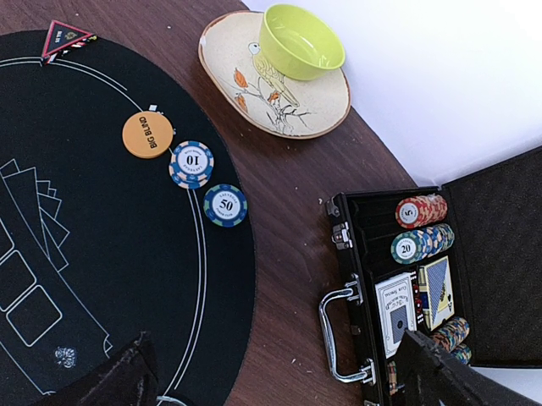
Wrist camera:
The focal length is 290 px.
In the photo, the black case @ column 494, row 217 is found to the right of the gripper.
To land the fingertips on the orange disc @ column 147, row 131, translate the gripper 4.7 in left, 1.9 in up and 7.3 in forward.
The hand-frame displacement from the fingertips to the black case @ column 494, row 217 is 11.8 in right, 2.4 in down and 8.6 in forward.
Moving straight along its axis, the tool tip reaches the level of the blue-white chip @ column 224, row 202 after 6.8 in.
